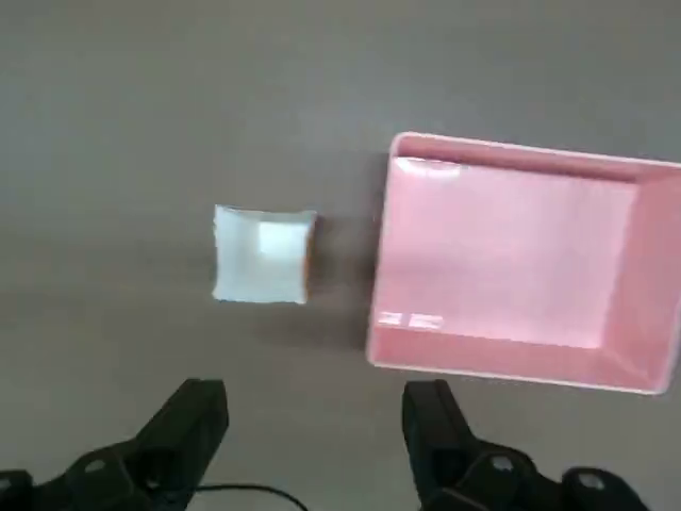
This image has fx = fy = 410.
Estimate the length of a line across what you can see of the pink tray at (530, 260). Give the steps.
Actual size ~ 23.8 cm
Opposite edges: (519, 378), (545, 149)
Size in pixels = sqrt((545 - 519)**2 + (378 - 149)**2) = 230 px
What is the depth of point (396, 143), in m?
0.396
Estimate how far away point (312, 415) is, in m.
0.554
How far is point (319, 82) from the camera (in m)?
0.483
